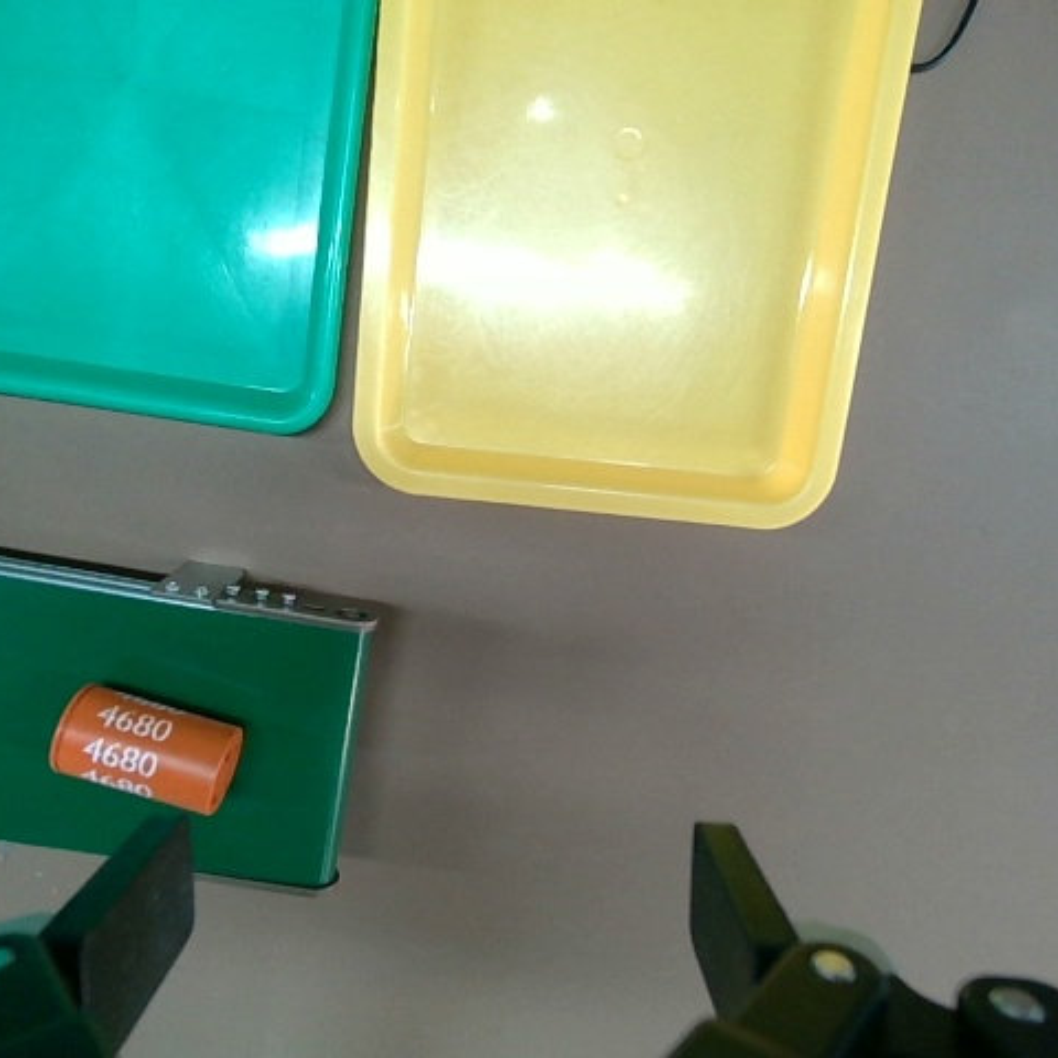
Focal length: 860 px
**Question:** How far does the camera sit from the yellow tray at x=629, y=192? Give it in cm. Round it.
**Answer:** 46 cm

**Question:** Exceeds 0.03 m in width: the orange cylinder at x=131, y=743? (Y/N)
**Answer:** Y

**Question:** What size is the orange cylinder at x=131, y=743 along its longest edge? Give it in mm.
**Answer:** 89 mm

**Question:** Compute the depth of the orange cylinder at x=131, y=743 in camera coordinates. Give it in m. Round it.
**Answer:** 0.43 m

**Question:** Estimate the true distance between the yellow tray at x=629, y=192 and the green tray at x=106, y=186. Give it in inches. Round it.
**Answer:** 11 in

